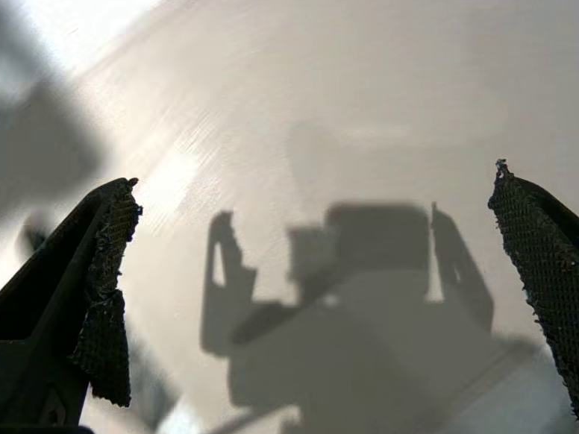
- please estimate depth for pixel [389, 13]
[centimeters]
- 24.0 centimeters
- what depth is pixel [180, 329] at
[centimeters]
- 23.5 centimeters
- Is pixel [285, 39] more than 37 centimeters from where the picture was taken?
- no
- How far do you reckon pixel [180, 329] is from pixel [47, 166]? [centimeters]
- 10.3 centimeters
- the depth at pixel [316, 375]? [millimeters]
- 241 millimeters
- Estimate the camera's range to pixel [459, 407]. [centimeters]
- 24.7 centimeters
